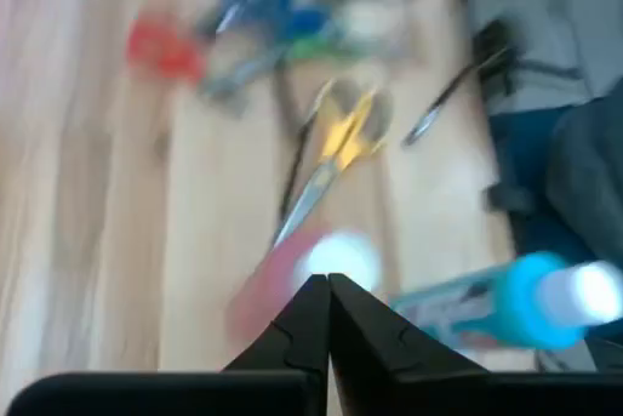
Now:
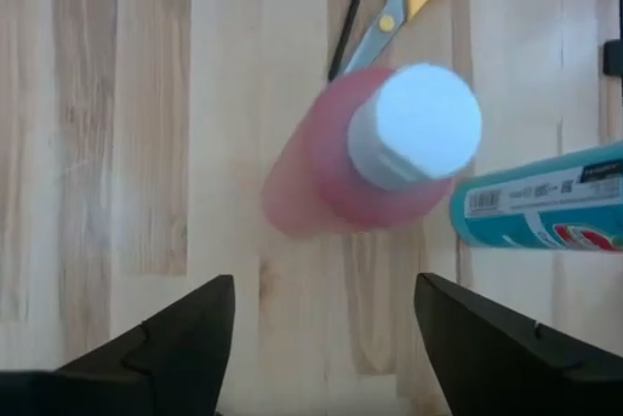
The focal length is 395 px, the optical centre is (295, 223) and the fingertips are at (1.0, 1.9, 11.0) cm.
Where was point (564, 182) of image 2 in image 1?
[459, 297]
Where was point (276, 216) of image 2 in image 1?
[235, 332]
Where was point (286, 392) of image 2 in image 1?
out of view
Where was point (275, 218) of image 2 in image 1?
[234, 333]
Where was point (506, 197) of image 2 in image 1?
[423, 309]
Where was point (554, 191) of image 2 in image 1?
[453, 303]
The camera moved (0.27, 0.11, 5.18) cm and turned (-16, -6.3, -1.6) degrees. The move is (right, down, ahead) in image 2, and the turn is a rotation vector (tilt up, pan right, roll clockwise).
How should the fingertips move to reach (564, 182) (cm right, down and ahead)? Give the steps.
Match in image 1: (459, 297)
Lens distortion: small
With the camera's turn undone = (459, 297) rotated by (16, 6.3, 1.6) degrees = (509, 192)
Disparity in x = 509 - 564 = -55 px
Pixels from centre = 509 - 295 = 214 px
Depth = (focal length · move right - pixels from centre · move ahead) / disparity = (395 · 0.27 - 214 · 5.18) / (-55) = (106.65 - 1108.52) / (-55) = -1001.87 / (-55) = 18.2 cm
Right of the camera = (x - centre x) · depth / focal length = (564 - 295) · 18.2 / 395 = 12.4 cm
Down from the camera = (y - centre y) · depth / focal length = (182 - 223) · 18.2 / 395 = -1.9 cm
Offset = (right, down, depth) - fingertips = (12.4, -1.9, 18.2) - (1.0, 1.9, 11.0) = (11.4, -3.8, 7.2) cm
Between the fingers? no
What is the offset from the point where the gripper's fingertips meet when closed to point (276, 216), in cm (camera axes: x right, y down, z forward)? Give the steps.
Match in image 1: (235, 332)
Lens distortion: small
With the camera's turn undone = (235, 332) rotated by (16, 6.3, 1.6) degrees = (279, 217)
Disparity in x = 279 - 276 = 3 px, too small to triangulate
Depth ≈ 22.8 cm
Right of the camera = (x - centre x) · depth / focal length = (276 - 295) · 22.8 / 395 = -1.1 cm
Down from the camera = (y - centre y) · depth / focal length = (216 - 223) · 22.8 / 395 = -0.4 cm
Offset = (right, down, depth) - fingertips = (-1.1, -0.4, 22.8) - (1.0, 1.9, 11.0) = (-2.1, -2.3, 11.8) cm
Between the fingers? no
